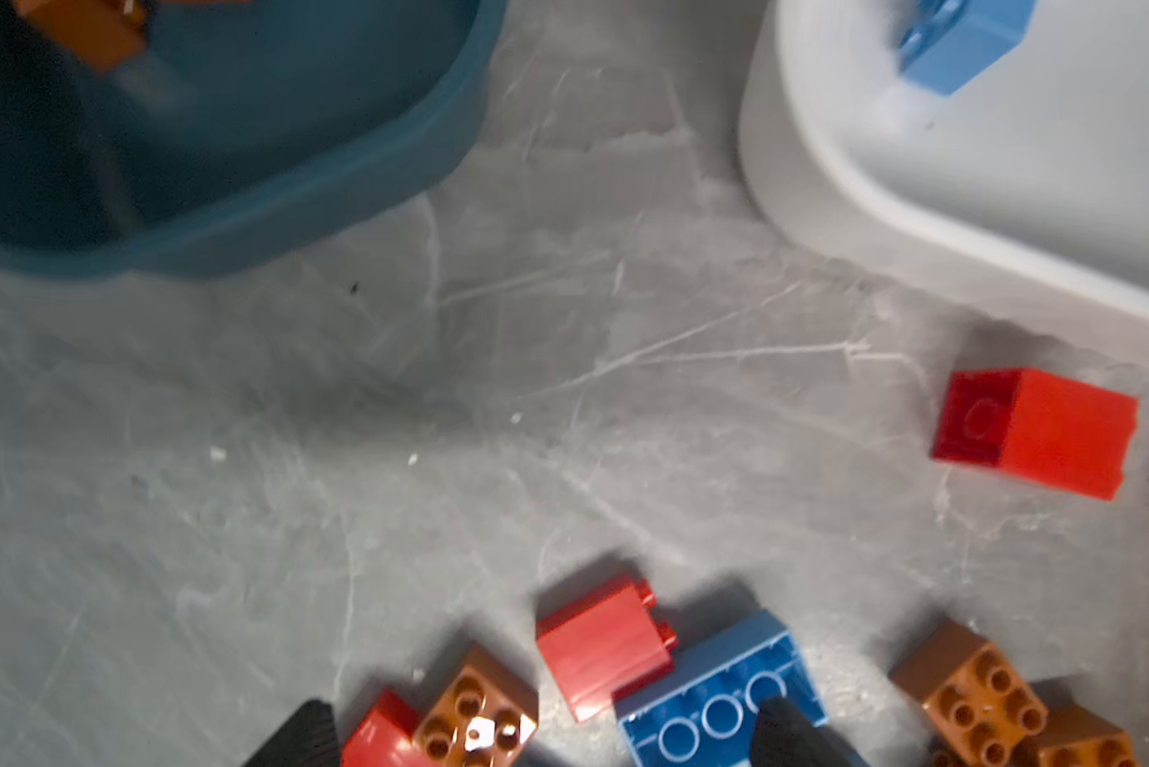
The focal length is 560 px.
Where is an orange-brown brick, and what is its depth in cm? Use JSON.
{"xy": [958, 675], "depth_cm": 18.6}
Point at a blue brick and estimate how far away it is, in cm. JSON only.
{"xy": [685, 721], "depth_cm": 18.2}
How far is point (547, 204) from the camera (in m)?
0.201
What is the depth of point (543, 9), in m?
0.198
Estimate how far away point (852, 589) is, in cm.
20.3
